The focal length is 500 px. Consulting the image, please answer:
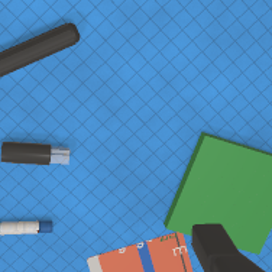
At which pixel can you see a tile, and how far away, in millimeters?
(232, 191), 437 millimeters

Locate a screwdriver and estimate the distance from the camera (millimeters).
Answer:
[19,55], 357 millimeters

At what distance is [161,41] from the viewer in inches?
15.38

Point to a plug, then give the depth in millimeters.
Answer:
(34,154), 389 millimeters

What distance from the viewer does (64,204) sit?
0.42 meters

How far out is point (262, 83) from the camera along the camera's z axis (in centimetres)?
41.8

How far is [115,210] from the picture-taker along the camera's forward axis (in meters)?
0.43

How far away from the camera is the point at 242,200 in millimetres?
442

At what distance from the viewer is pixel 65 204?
0.42 metres

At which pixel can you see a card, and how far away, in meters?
(141, 269), 0.459 meters
